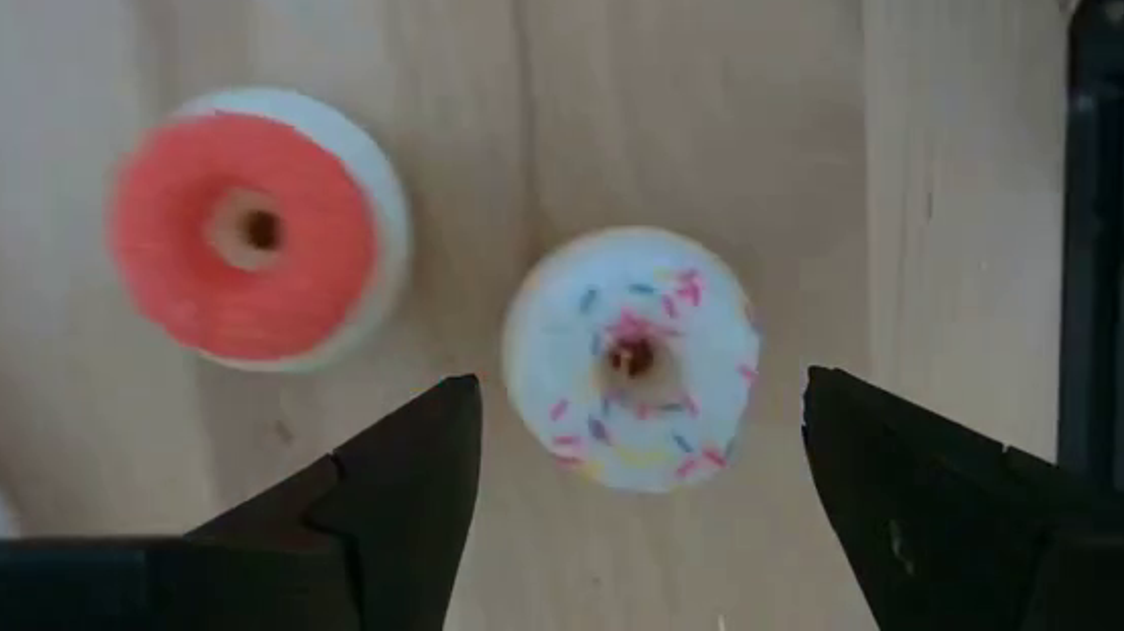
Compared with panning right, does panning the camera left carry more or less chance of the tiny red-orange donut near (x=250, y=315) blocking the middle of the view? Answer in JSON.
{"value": "more"}

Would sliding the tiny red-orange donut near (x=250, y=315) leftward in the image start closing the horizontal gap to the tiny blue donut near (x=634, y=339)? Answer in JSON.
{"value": "no"}

